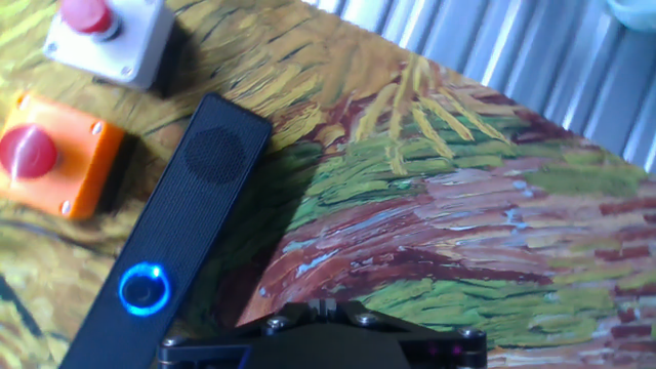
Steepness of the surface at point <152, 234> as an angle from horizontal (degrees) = 4 degrees
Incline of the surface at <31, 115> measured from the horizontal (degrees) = 5 degrees
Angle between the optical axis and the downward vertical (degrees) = 3 degrees
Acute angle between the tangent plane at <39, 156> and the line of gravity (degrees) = 71 degrees
